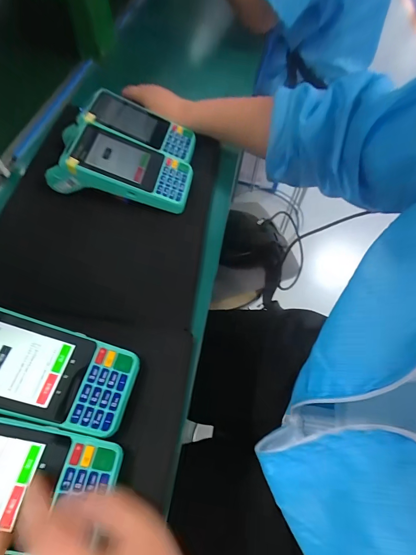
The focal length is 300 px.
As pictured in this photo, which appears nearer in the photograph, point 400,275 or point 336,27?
point 400,275

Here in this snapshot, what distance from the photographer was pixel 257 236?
635mm

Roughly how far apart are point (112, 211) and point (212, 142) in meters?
0.184

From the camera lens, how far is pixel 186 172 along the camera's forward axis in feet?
1.318

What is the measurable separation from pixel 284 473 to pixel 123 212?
1.142ft

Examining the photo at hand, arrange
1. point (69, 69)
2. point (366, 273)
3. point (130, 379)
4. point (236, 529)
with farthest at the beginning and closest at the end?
point (69, 69)
point (236, 529)
point (130, 379)
point (366, 273)

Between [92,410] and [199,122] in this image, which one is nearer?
[92,410]

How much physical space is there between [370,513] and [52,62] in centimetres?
90.9

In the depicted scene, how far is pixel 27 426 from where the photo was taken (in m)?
0.228

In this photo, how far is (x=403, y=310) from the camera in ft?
0.682

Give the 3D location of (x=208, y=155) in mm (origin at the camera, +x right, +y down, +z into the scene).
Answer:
(0, -179, 449)

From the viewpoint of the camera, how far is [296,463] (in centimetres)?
20.9

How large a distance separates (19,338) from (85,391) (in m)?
0.070

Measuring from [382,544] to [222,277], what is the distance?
0.549 meters

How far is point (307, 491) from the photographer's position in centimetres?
21.0

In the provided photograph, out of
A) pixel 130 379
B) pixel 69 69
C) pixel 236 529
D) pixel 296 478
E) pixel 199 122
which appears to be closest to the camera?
pixel 296 478

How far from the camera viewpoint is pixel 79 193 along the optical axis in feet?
1.296

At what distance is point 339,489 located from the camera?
0.638 ft

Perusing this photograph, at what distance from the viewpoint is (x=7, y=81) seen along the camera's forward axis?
0.768m

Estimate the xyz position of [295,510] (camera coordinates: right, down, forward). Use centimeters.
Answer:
(6.2, 16.5, 21.6)

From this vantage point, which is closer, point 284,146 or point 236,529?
point 284,146

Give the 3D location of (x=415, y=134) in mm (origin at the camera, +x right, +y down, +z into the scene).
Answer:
(169, -117, 248)

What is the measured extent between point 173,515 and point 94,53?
811 mm
